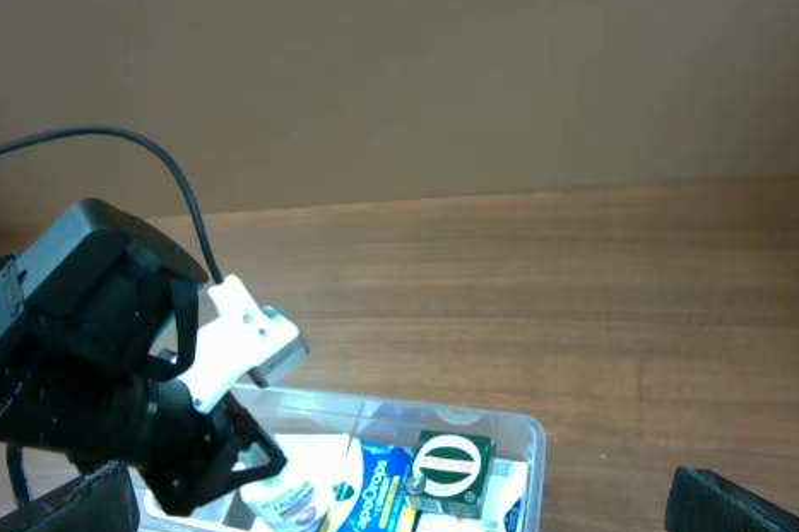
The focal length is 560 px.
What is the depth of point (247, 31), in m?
0.678
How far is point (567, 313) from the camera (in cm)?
62.7
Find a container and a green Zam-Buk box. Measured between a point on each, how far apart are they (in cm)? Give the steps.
Container: pixel (293, 411), depth ≈ 51.3 cm
Green Zam-Buk box: pixel (445, 486), depth ≈ 43.9 cm
Offset across the image ≈ 14.3 cm
Depth offset = 51.3 − 43.9 = 7.4 cm
Distance = √(offset across the image² + depth offset²) = √(14.3² + 7.4²) = 16.1 cm
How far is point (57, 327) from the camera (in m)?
0.247
